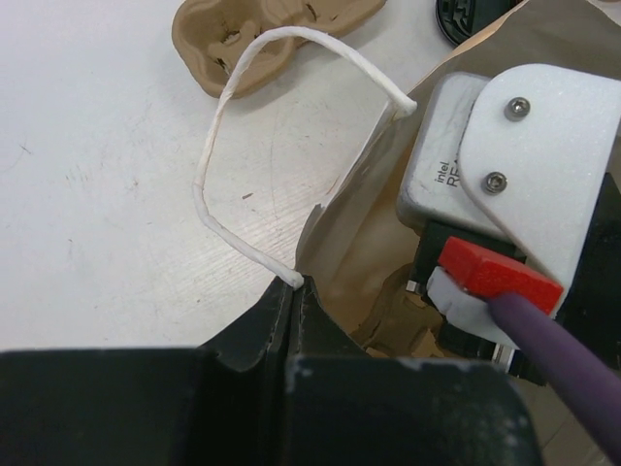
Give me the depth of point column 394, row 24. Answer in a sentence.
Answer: Point column 394, row 24 appears at a camera distance of 41.0 cm.
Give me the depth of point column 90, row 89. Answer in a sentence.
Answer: Point column 90, row 89 appears at a camera distance of 42.2 cm.
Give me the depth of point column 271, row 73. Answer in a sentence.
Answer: Point column 271, row 73 appears at a camera distance of 36.2 cm.
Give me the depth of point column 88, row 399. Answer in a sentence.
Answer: Point column 88, row 399 appears at a camera distance of 3.1 cm.
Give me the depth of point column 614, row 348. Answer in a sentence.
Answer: Point column 614, row 348 appears at a camera distance of 13.7 cm.
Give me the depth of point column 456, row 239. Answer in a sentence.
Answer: Point column 456, row 239 appears at a camera distance of 9.4 cm.
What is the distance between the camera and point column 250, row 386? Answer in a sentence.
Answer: Point column 250, row 386 sits 4.5 cm from the camera.
